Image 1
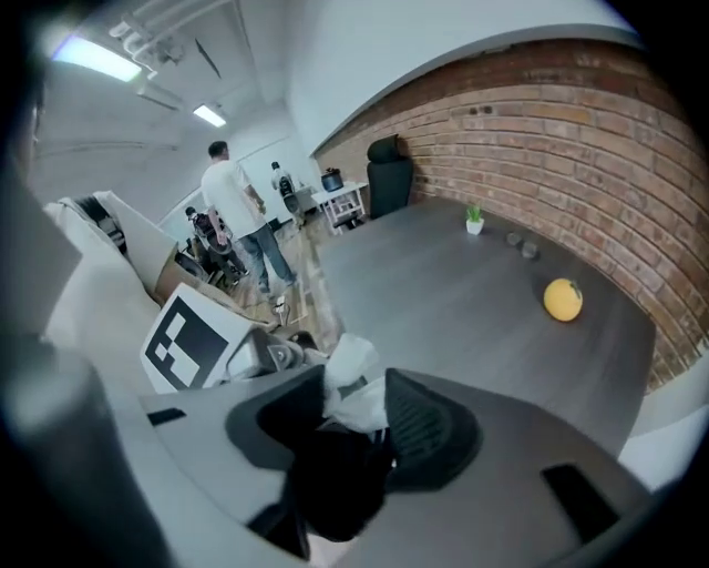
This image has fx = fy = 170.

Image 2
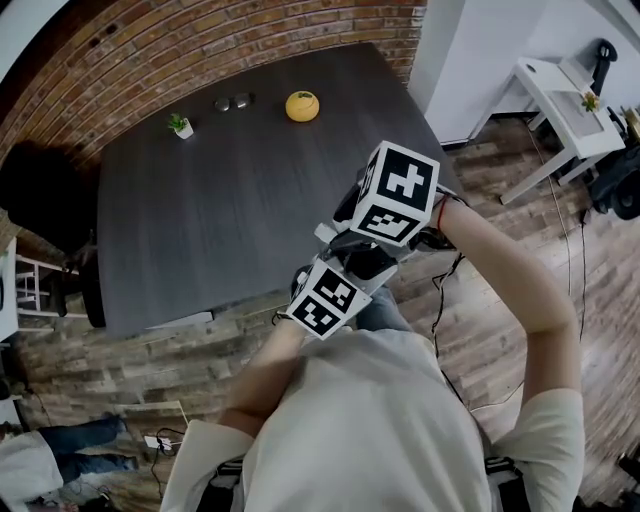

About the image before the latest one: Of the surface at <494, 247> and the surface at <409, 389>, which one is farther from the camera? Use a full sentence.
For the surface at <409, 389> versus the surface at <494, 247>, the deeper object is the surface at <494, 247>.
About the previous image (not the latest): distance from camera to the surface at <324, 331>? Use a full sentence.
The estimated depth of the surface at <324, 331> from the camera is 1320 mm.
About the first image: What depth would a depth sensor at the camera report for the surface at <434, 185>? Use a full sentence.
The surface at <434, 185> is at a depth of 869 mm.
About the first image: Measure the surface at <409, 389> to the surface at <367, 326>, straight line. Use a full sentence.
distance from the surface at <409, 389> to the surface at <367, 326> is roughly 343 mm
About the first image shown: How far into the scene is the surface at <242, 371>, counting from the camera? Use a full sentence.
The surface at <242, 371> appears at a camera distance of 83 mm.
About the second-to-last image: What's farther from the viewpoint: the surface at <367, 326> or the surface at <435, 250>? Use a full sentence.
Between the surface at <367, 326> and the surface at <435, 250>, the greater distance from the camera belongs to the surface at <435, 250>.
